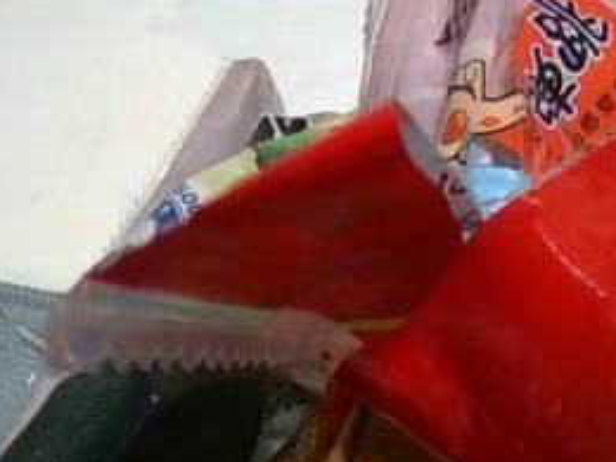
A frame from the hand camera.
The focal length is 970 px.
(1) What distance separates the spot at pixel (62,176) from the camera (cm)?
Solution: 26.2 cm.
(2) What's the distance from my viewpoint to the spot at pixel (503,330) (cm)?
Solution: 6.2 cm.
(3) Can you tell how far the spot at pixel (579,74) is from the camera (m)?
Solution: 0.086 m.
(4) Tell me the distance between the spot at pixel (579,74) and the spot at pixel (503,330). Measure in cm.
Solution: 3.4 cm.
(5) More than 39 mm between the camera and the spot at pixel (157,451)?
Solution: Yes.
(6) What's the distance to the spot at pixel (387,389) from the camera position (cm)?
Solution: 6.9 cm.
